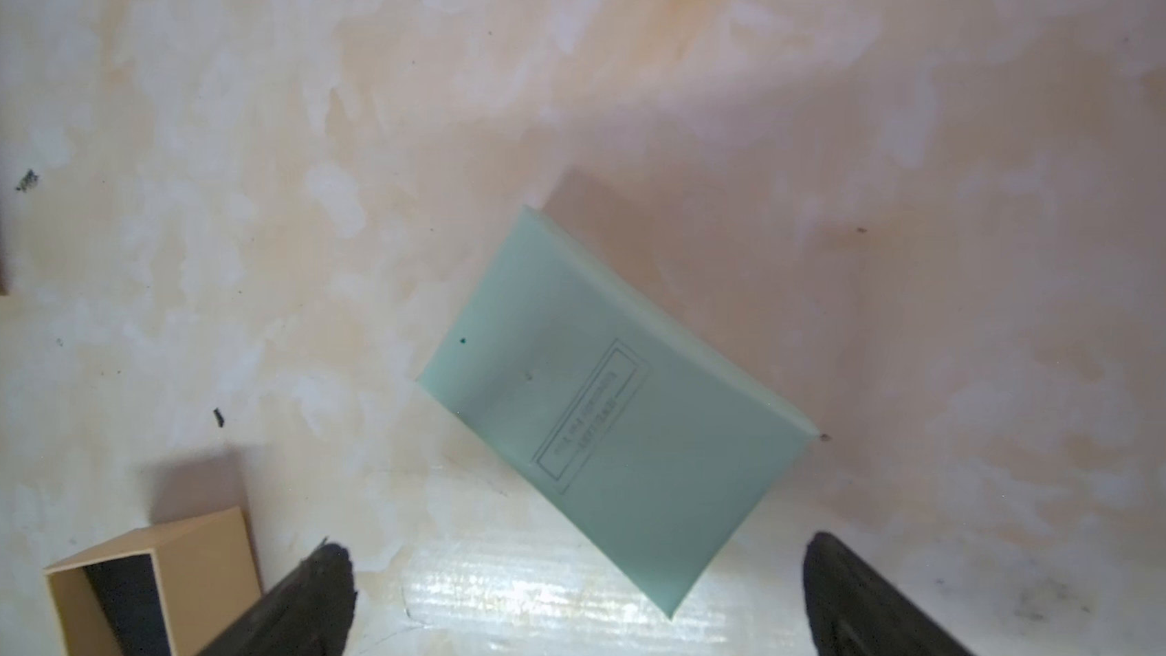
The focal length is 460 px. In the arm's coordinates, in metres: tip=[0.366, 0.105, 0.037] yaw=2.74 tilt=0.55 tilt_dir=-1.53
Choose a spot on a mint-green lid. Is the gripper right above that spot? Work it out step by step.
Mint-green lid: at (613, 421)
Going straight down, the gripper lands at: (607, 513)
Gap right in the image ≈ 0.002 m
Gap up in the image ≈ 0.023 m
Image right, in the arm's axes = (cos(yaw), sin(yaw)) = (cos(2.74), sin(2.74)) = (-0.920, 0.391)
Image up, in the arm's axes = (-sin(yaw), cos(yaw)) = (-0.391, -0.920)
Move = gap right · image right + gap up · image up = 0.002 · (-0.920, 0.391) + 0.023 · (-0.391, -0.920) = (-0.011, -0.020) m
Target = tip + move = (0.366, 0.105) + (-0.011, -0.020) = (0.355, 0.085) m
Length of the move = √((-0.011)² + (-0.020)²) = 0.023 m
Lined up (within 0.02 m)? 0.023 ≥ 0.02, so no
